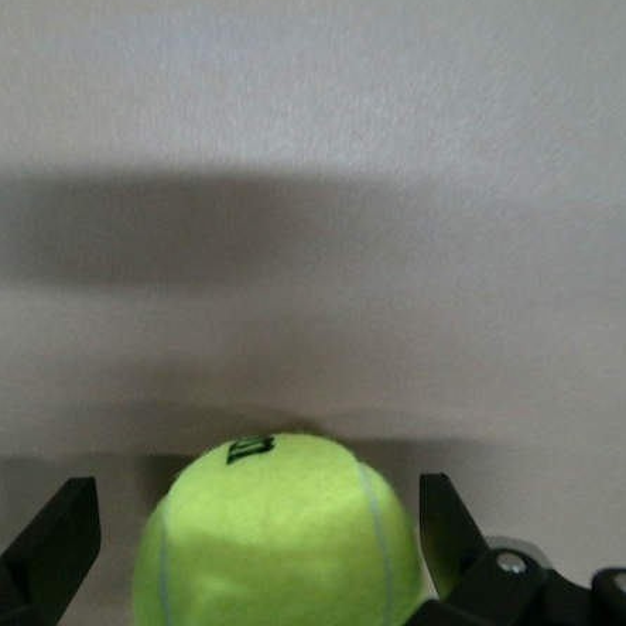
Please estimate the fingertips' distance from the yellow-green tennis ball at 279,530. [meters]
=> The yellow-green tennis ball at 279,530 is 0.041 m away.
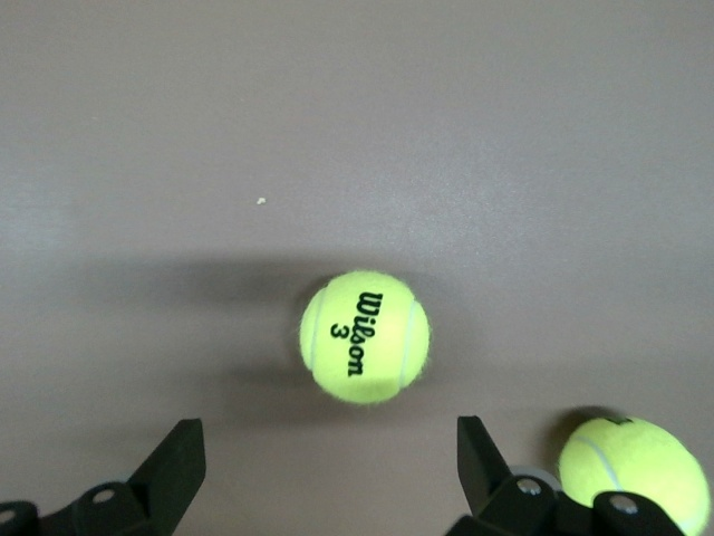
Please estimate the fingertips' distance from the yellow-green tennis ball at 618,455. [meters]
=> The yellow-green tennis ball at 618,455 is 0.164 m away.
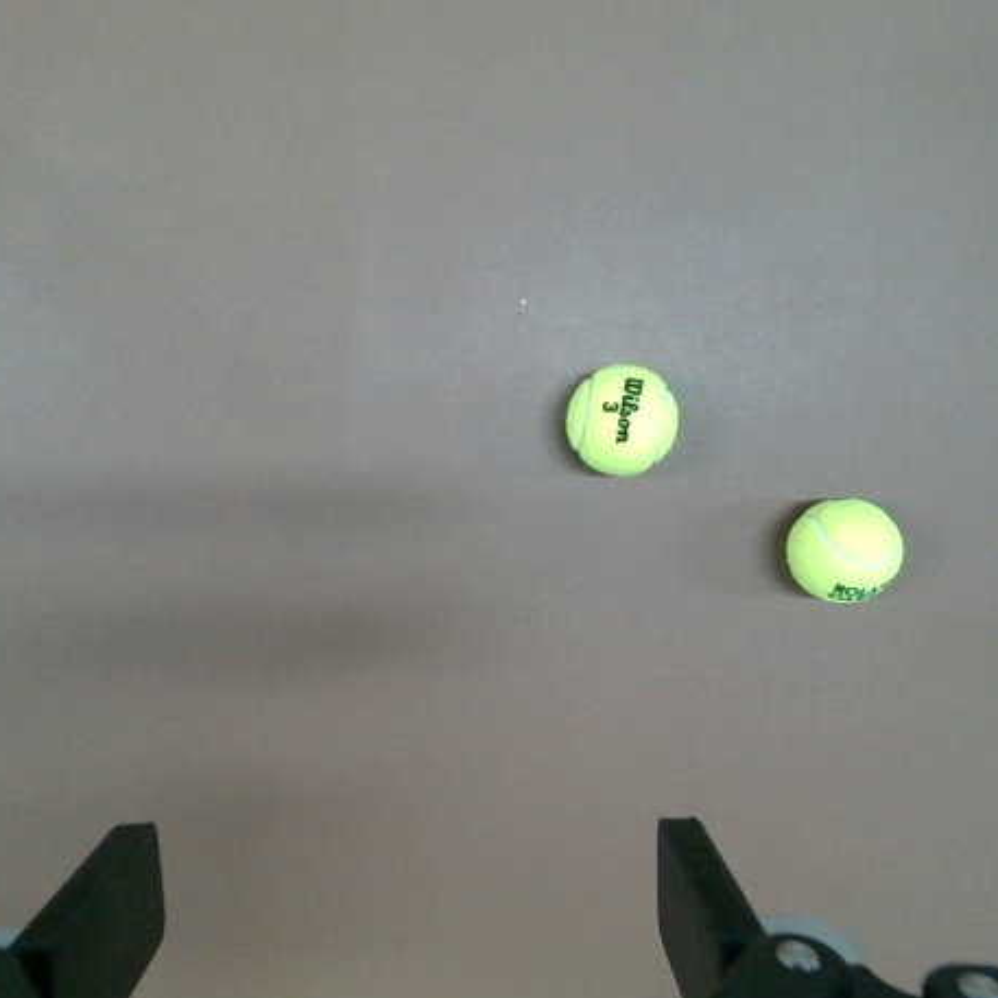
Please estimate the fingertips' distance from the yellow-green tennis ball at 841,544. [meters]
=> The yellow-green tennis ball at 841,544 is 0.434 m away.
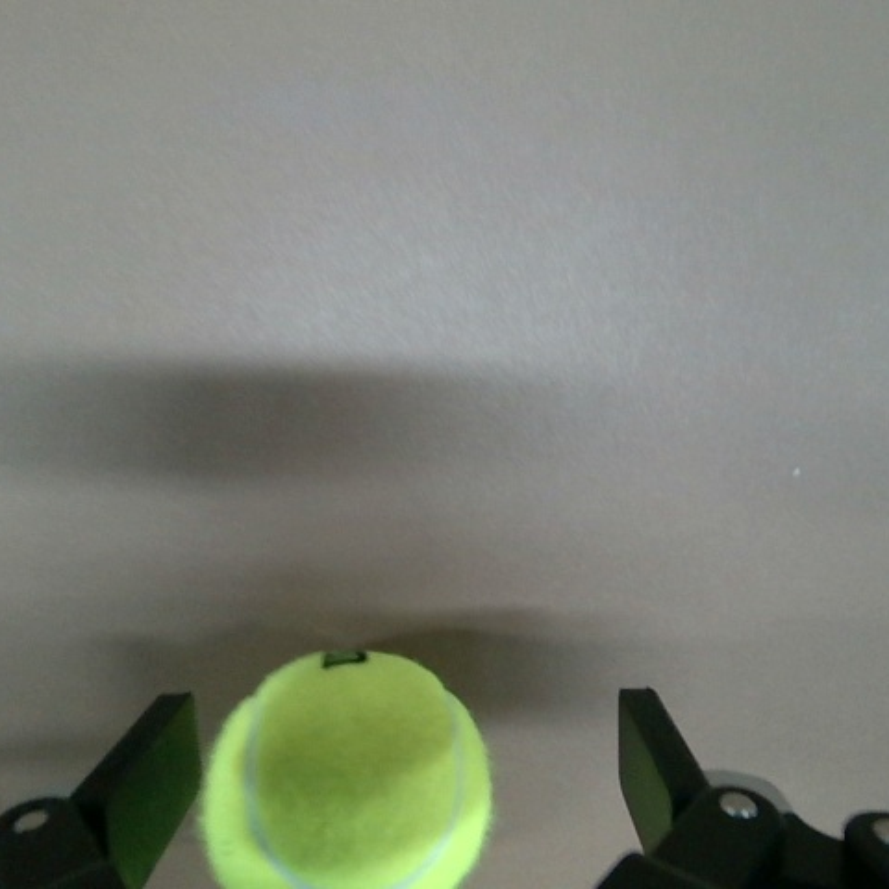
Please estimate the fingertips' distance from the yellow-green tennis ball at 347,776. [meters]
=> The yellow-green tennis ball at 347,776 is 0.020 m away.
